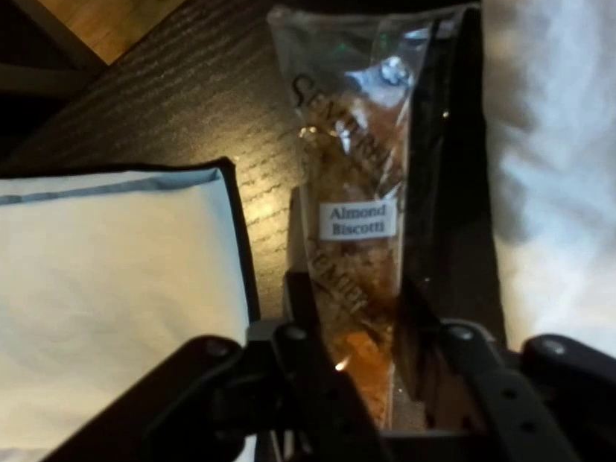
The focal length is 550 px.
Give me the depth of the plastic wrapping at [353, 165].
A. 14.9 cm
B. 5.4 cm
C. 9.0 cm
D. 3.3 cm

A

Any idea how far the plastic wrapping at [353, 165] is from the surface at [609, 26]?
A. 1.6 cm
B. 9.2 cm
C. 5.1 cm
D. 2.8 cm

B

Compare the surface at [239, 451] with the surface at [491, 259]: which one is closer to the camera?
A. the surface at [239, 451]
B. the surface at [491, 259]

A

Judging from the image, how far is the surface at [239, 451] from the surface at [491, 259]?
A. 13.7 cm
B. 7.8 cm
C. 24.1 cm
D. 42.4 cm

A

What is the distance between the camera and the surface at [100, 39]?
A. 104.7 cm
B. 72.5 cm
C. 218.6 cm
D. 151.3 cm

A

